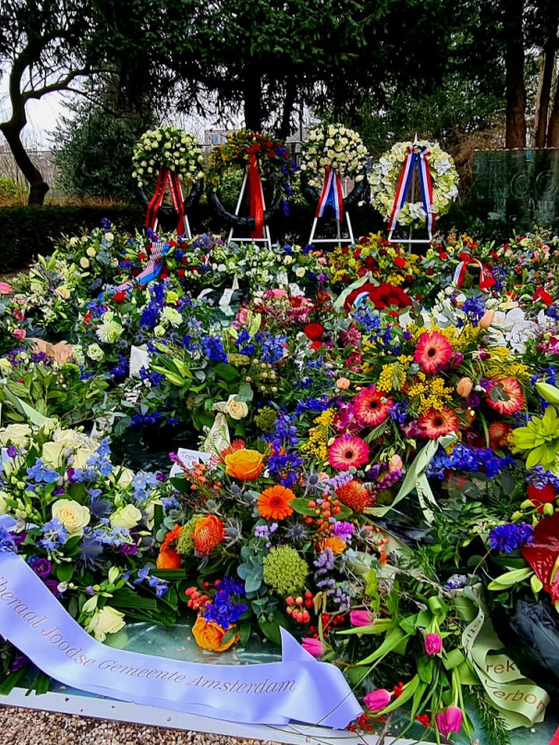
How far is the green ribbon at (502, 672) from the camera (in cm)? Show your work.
Opposite edges: (471, 620), (535, 723)
Actual size ≈ 29.7 cm
Size in pixels = √((535 − 471)² + (723 − 620)²) = 121 px
Focal length ≈ 650 px
Distance = focal length × actual size / size in pixels = 650 × 29.7 / 121 = 159.5 cm
